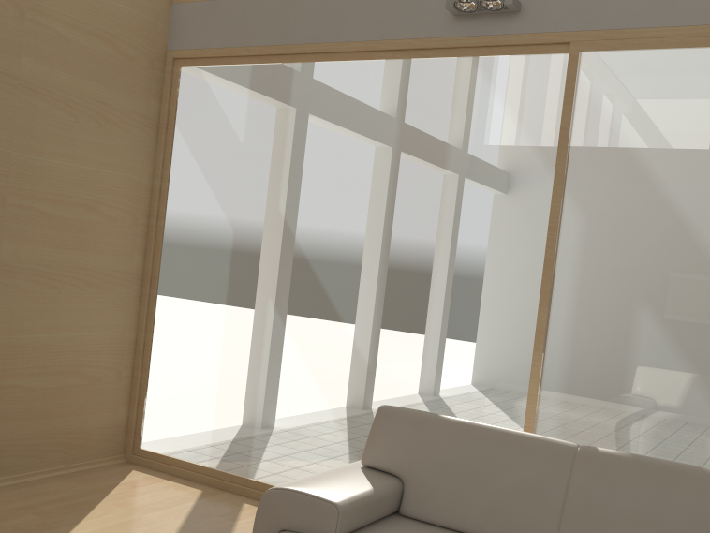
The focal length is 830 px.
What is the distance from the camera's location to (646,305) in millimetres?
3888

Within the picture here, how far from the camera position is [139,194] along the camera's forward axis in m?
5.31

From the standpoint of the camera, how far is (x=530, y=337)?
4.17m

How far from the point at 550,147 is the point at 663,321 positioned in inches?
39.9

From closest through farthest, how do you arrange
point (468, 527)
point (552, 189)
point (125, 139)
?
point (468, 527)
point (552, 189)
point (125, 139)

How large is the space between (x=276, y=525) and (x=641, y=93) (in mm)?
2573

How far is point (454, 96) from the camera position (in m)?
4.45

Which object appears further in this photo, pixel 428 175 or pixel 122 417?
pixel 122 417

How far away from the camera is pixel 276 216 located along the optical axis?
4957 millimetres

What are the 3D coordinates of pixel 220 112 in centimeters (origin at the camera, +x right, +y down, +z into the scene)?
(-84, -96, 521)

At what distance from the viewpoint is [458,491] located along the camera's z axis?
10.9 ft

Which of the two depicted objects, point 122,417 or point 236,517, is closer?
point 236,517

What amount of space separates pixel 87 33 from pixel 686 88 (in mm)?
3259

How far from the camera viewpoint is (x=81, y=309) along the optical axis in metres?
4.98

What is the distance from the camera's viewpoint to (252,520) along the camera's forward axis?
176 inches

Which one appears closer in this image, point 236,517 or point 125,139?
point 236,517

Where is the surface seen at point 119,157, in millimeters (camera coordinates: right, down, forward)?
(-1458, -672, 5134)

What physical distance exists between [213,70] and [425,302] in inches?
81.4

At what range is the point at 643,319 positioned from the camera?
3.89m

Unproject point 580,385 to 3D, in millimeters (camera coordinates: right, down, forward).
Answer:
(1085, 574, 4011)

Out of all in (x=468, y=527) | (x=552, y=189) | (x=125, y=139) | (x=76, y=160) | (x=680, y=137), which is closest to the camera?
(x=468, y=527)

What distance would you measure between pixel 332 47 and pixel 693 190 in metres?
2.14

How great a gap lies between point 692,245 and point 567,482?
134 cm
